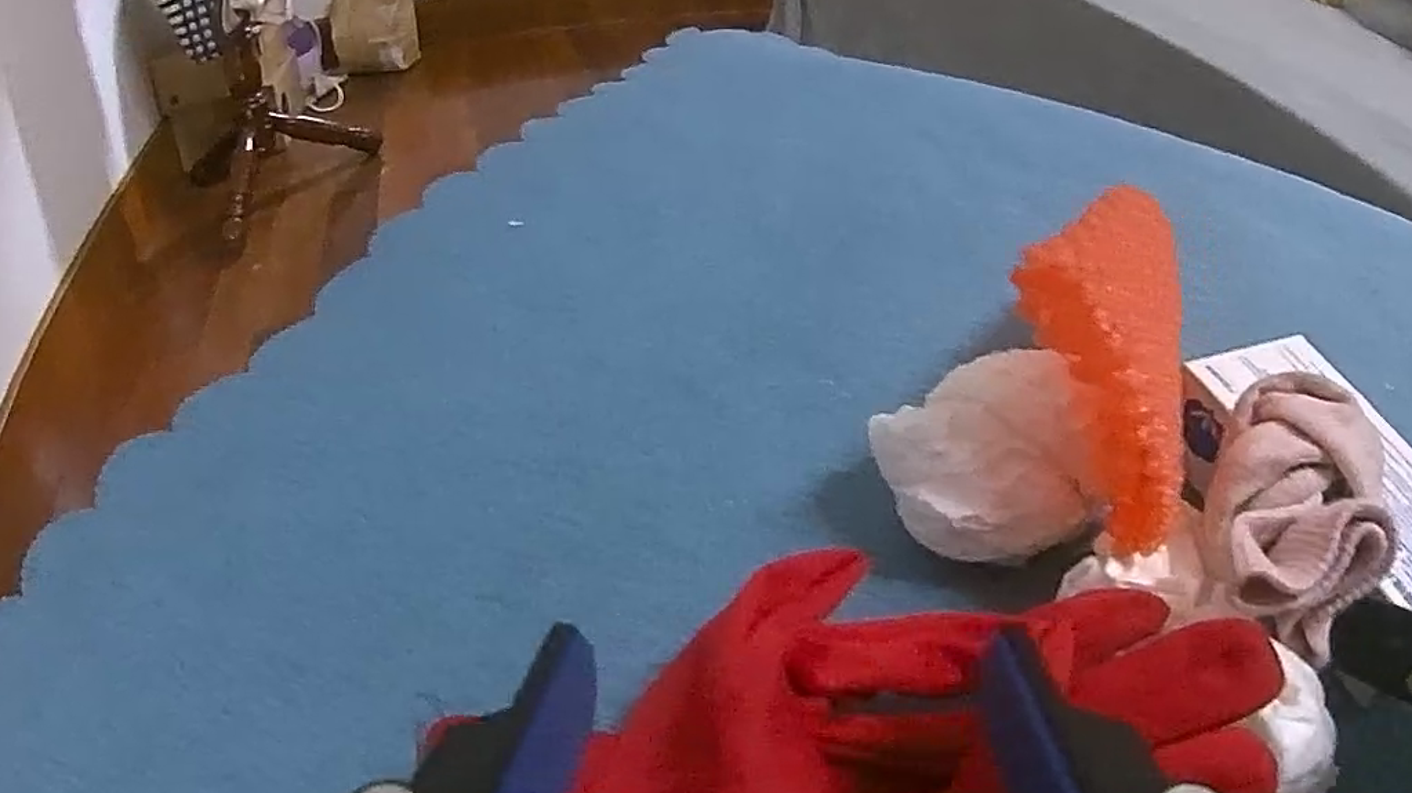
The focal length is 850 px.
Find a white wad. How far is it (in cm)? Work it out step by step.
Location: (977, 458)
Edges: (951, 370), (1026, 560)
Apparent span = √((1026 - 951)² + (560 - 370)²) = 204 px
Actual span ≈ 4.5 cm
Depth = focal length · actual span / apparent span = 850 · 4.5 / 204 = 18.8 cm
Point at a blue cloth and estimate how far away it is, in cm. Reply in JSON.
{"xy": [507, 390], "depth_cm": 23.7}
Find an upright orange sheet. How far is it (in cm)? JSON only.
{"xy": [1115, 360], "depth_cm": 14.6}
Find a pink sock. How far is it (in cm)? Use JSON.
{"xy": [1303, 522], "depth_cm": 14.5}
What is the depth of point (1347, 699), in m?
0.168
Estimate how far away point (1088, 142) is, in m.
0.401
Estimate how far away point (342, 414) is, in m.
0.226
